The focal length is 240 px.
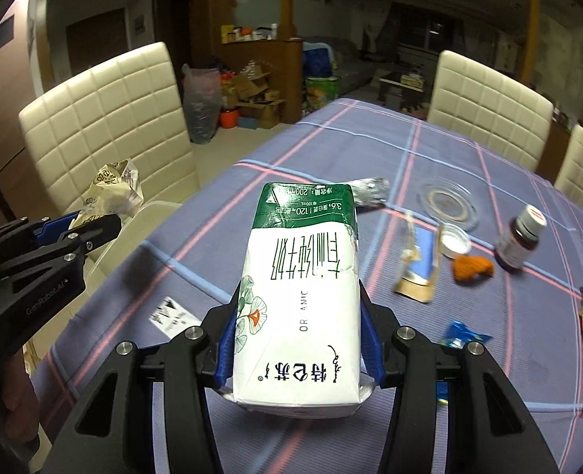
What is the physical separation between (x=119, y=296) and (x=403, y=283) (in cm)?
24.9

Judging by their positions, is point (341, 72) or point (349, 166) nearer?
point (349, 166)

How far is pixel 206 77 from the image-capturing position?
171.0 cm

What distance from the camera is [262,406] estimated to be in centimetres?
6.5

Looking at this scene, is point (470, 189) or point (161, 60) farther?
point (161, 60)

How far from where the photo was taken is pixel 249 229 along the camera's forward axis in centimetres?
23.0

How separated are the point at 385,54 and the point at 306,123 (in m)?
5.924

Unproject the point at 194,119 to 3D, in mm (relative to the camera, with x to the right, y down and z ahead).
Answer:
(-891, -1057, 1908)

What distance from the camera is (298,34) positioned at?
9.262 ft

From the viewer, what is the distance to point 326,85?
2202mm

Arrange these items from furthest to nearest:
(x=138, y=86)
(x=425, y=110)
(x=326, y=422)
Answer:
(x=425, y=110) → (x=138, y=86) → (x=326, y=422)

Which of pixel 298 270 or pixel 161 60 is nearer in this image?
pixel 298 270

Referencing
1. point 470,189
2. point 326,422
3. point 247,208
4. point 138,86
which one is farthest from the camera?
point 138,86

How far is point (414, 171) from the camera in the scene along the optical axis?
306mm

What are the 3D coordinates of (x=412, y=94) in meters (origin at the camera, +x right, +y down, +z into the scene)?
(1.575, -1.853, 2.498)

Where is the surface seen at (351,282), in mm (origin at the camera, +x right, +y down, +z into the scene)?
(22, 17, 88)

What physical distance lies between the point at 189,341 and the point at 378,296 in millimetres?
151

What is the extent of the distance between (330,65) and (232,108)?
1.208 metres

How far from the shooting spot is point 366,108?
484mm

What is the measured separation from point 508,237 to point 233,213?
0.962 ft

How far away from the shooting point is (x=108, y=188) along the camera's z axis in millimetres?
120

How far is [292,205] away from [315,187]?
16 millimetres

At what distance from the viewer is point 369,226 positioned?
0.232 m
